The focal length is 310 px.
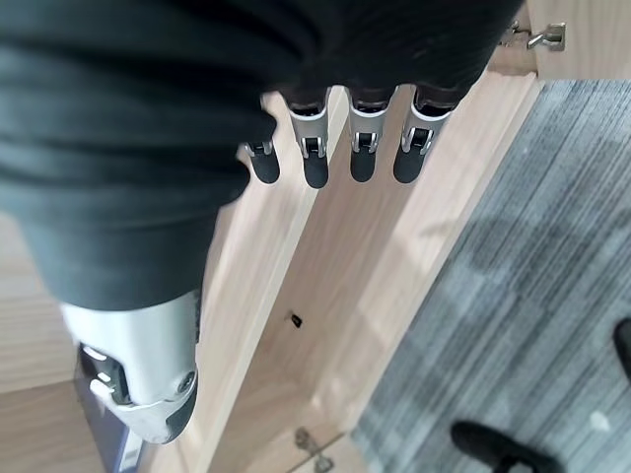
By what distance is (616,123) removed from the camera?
493mm

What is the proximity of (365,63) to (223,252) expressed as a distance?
36.1 centimetres

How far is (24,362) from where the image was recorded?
1.703ft

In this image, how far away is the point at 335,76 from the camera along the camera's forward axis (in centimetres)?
7.1

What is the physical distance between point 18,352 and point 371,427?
2.391ft

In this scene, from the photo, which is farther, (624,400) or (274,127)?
(624,400)

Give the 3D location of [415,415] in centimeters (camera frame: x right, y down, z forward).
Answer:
(25.6, 36.4, 69.1)

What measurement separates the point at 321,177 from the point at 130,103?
151 millimetres

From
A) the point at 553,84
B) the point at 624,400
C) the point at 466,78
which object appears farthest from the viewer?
the point at 553,84

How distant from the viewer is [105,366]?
0.08 metres

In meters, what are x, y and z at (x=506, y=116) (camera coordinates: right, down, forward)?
(0.357, -0.232, 0.540)

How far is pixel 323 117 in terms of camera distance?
148mm

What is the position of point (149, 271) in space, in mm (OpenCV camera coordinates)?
(-32, 4, 67)

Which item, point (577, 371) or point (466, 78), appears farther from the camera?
point (577, 371)

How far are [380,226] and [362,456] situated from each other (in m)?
0.52

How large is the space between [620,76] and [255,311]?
2.029 feet

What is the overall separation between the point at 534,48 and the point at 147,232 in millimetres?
607

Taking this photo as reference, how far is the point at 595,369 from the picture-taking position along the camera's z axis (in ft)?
1.65

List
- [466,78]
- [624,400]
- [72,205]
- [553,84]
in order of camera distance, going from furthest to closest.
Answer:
1. [553,84]
2. [624,400]
3. [466,78]
4. [72,205]

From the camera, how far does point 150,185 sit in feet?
0.18

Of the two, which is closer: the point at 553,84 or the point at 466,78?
the point at 466,78

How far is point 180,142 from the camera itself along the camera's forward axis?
5.4 centimetres

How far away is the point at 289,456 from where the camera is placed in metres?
0.62
